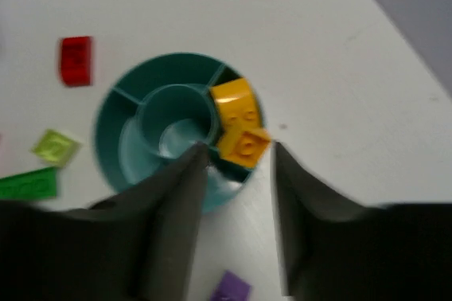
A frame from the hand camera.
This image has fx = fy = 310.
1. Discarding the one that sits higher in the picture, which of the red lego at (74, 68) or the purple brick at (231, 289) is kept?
the purple brick
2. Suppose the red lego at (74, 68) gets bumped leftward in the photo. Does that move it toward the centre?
no
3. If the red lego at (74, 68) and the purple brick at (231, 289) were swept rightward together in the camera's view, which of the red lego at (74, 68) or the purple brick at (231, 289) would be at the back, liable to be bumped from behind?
the red lego
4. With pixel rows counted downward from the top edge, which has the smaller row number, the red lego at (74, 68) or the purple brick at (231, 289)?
the red lego
